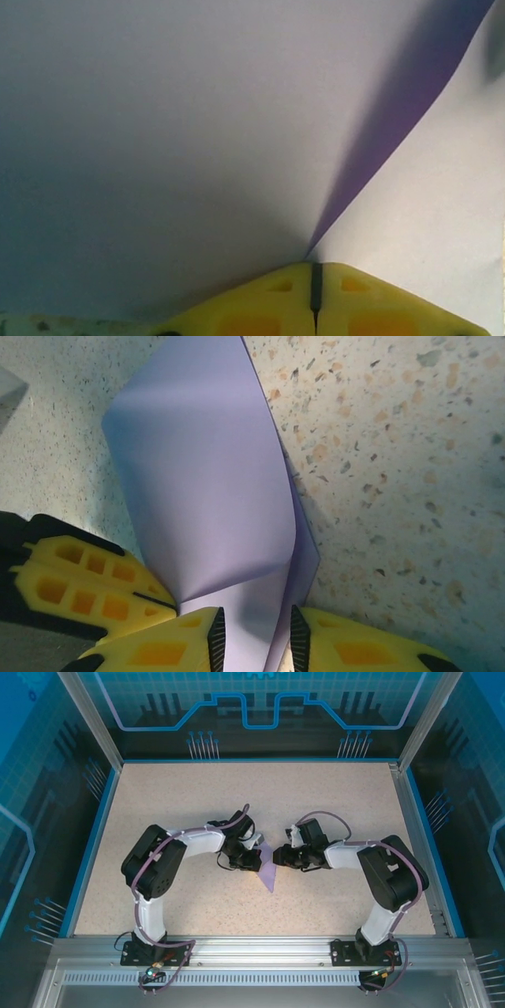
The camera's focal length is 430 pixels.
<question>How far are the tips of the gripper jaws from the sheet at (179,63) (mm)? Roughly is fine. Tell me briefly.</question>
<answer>From the end effector fingertips to the sheet at (179,63) it is 56 mm.</answer>
